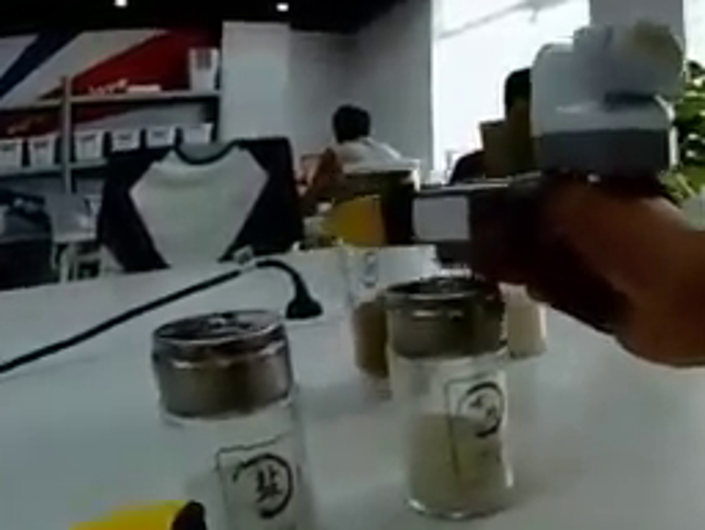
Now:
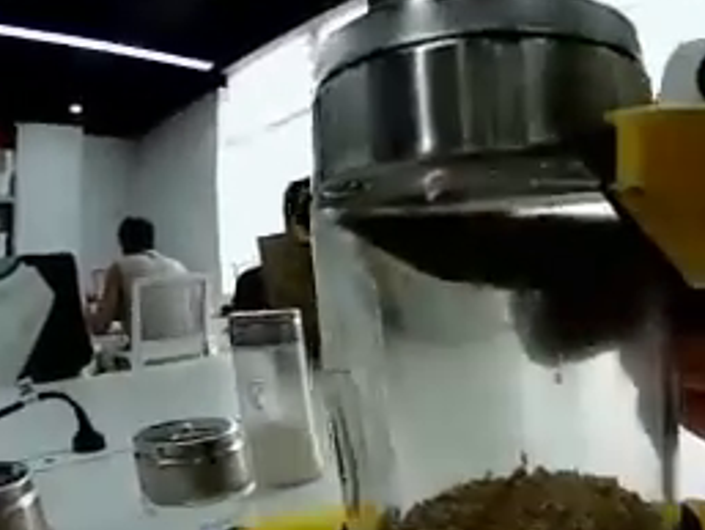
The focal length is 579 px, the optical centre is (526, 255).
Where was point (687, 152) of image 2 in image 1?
moved
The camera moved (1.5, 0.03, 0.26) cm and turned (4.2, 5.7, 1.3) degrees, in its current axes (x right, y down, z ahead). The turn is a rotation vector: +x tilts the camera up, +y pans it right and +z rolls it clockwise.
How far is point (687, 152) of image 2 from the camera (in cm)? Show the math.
Same point in image 1: it moved, so can't triangulate
Depth by eye ≈ 8.3 cm
